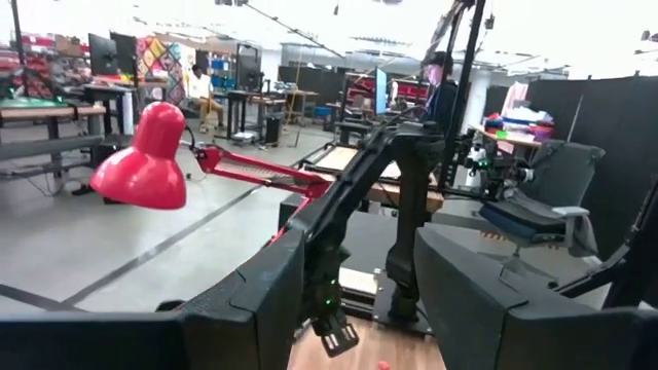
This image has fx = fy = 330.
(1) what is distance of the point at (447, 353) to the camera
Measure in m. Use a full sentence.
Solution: Measured from the camera, the point at (447, 353) is 0.08 m away.
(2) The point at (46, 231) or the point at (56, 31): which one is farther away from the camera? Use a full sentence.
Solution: Ranking the point at (46, 231) and the point at (56, 31) by depth, the farther comes out as the point at (56, 31).
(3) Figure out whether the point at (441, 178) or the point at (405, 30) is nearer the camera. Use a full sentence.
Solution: Weighing the point at (405, 30) against the point at (441, 178) for camera distance, the nearer is the point at (441, 178).
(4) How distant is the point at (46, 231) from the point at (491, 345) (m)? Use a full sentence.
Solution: The distance of the point at (491, 345) from the point at (46, 231) is about 3.37 m.
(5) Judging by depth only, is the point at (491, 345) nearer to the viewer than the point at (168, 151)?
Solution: Yes
